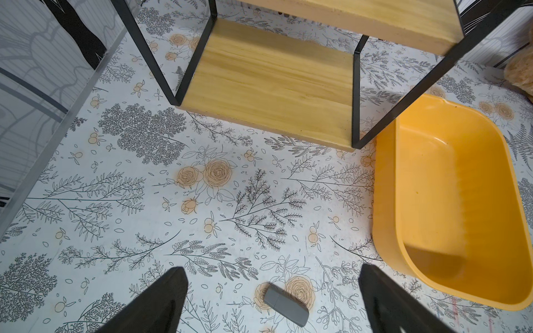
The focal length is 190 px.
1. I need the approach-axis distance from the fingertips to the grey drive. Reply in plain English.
Roughly 6.3 cm ahead of the tips.
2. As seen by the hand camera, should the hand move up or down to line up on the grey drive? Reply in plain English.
It has to go down to point at the grey drive.
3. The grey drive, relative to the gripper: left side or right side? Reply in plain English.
I'd say right.
